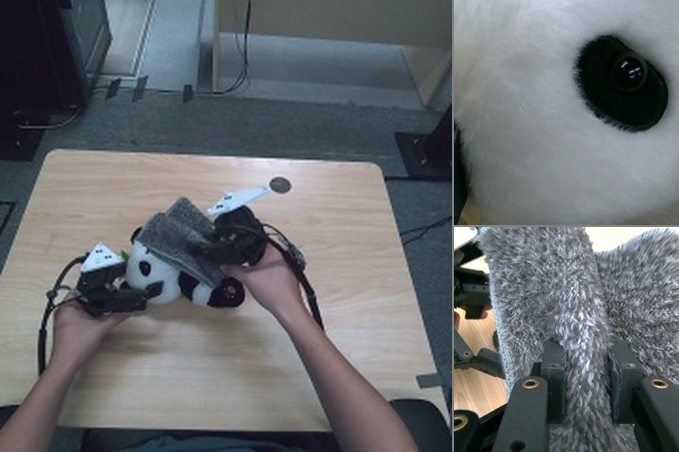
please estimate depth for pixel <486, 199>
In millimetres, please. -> 81 millimetres
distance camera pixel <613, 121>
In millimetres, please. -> 79 millimetres
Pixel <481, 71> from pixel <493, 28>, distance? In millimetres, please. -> 12 millimetres
